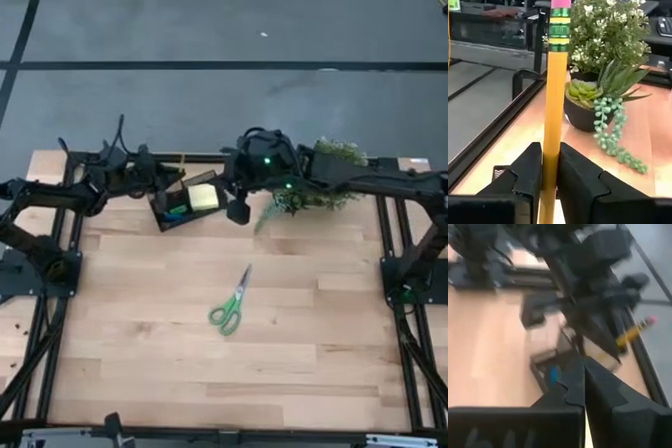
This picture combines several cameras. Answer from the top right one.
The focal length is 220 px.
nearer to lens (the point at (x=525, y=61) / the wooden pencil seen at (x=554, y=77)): The wooden pencil seen at (x=554, y=77).
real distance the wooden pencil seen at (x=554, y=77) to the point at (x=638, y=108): 45.0 centimeters.
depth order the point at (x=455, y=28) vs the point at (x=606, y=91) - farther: The point at (x=455, y=28).
